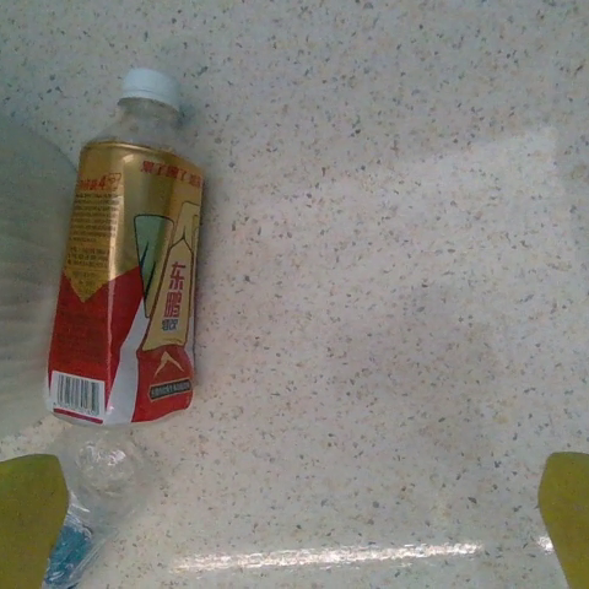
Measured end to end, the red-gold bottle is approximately seven inches.
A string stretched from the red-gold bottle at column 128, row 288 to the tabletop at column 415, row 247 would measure six inches.
